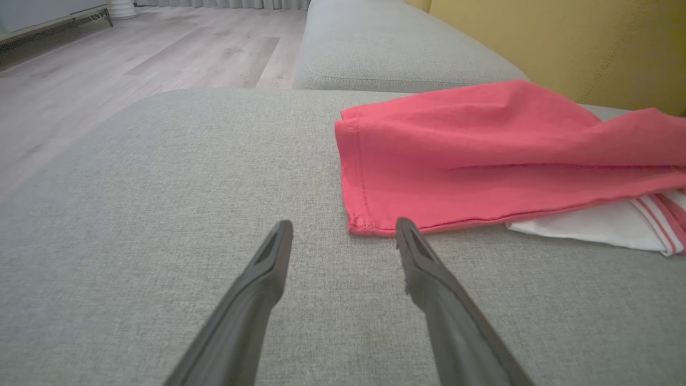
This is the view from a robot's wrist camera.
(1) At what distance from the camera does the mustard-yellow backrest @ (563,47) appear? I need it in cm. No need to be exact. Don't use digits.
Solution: Fifty-six centimetres
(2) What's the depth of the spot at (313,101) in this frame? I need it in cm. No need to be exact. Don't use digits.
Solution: Thirty-three centimetres
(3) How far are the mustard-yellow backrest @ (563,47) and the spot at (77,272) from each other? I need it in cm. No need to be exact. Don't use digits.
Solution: Eighty-seven centimetres
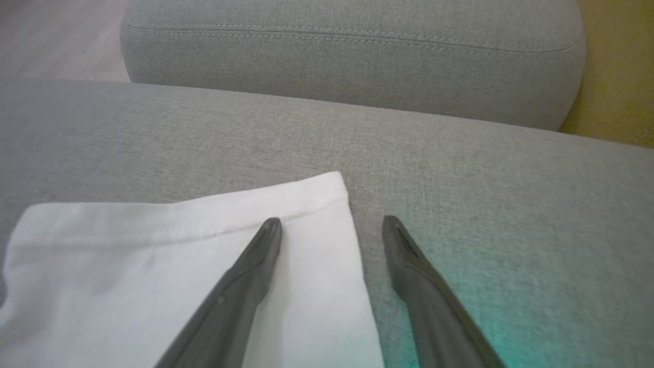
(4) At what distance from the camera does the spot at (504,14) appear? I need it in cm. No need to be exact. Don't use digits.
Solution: Twenty-two centimetres
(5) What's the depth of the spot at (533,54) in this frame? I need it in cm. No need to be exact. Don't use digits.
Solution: Twenty-two centimetres
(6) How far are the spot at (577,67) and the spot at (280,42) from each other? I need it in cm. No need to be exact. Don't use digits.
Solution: Twenty-nine centimetres
